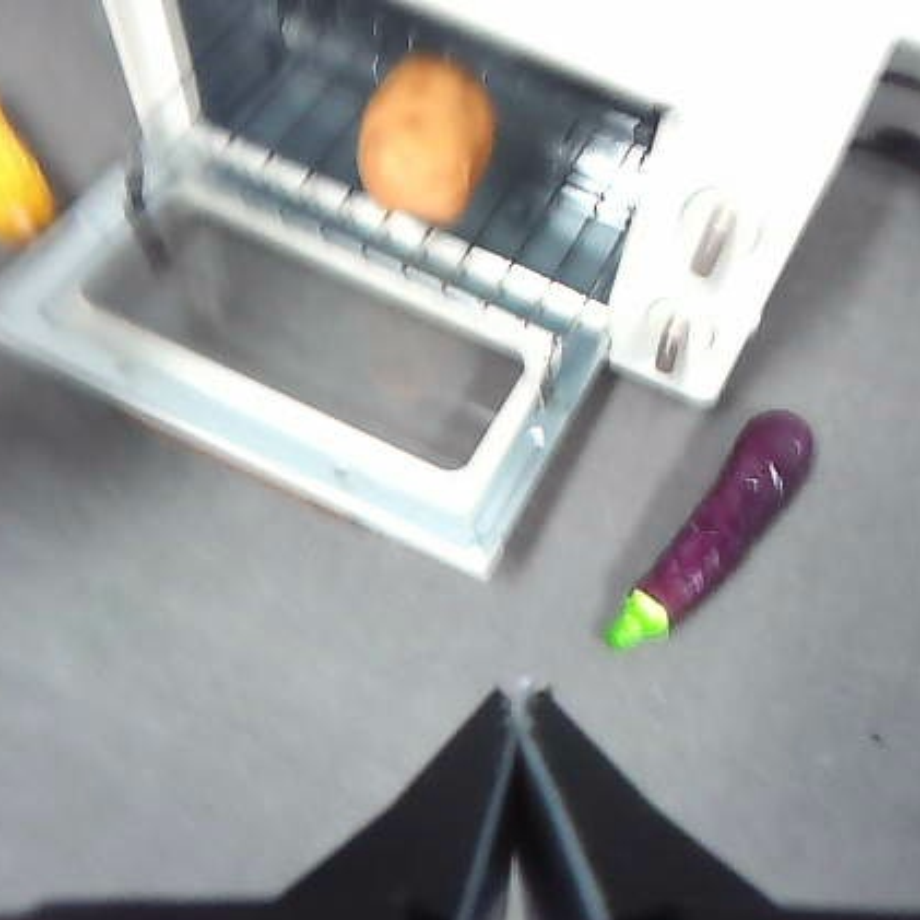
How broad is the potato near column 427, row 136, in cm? 6.5 cm
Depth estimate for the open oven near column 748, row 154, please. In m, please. 0.405 m
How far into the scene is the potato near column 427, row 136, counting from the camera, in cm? 46.6 cm
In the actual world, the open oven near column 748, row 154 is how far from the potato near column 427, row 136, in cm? 15.4 cm
